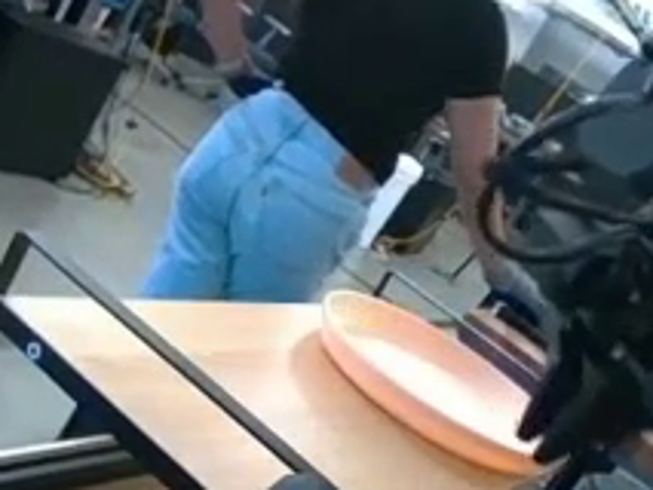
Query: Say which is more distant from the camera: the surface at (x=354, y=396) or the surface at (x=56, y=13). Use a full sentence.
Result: Comparing how far the surface at (x=354, y=396) and the surface at (x=56, y=13) are from the camera, the farther is the surface at (x=56, y=13).
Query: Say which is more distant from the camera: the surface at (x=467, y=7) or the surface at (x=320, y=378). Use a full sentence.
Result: Comparing how far the surface at (x=467, y=7) and the surface at (x=320, y=378) are from the camera, the farther is the surface at (x=467, y=7).
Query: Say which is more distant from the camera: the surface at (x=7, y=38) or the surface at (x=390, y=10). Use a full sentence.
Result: Comparing how far the surface at (x=7, y=38) and the surface at (x=390, y=10) are from the camera, the farther is the surface at (x=7, y=38).
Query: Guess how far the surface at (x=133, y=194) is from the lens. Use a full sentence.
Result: The range from the camera to the surface at (x=133, y=194) is 4.55 m.
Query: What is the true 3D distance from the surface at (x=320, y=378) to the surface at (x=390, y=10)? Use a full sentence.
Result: A straight line from the surface at (x=320, y=378) to the surface at (x=390, y=10) would be 1.07 m long.
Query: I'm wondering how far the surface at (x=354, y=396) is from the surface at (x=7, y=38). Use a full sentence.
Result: The straight-line distance between the surface at (x=7, y=38) and the surface at (x=354, y=396) is 3.43 m.
